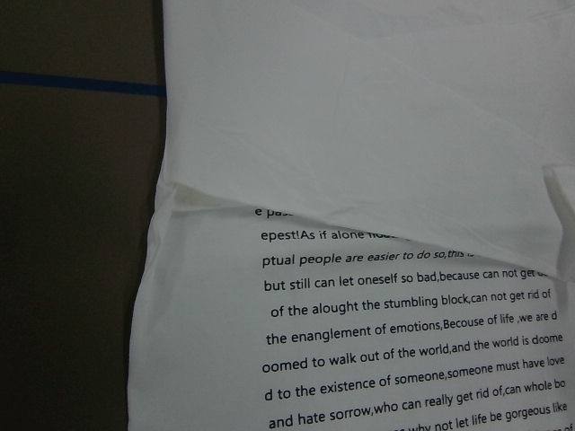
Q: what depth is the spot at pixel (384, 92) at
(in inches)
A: 16.4
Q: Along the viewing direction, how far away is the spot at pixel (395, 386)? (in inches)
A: 14.9
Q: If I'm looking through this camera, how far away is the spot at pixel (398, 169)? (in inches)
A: 16.0
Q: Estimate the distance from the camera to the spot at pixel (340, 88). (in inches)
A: 15.9
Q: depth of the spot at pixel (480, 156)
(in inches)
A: 17.0
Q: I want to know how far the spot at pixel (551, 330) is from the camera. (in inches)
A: 17.0
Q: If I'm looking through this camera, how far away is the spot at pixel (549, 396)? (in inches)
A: 16.6
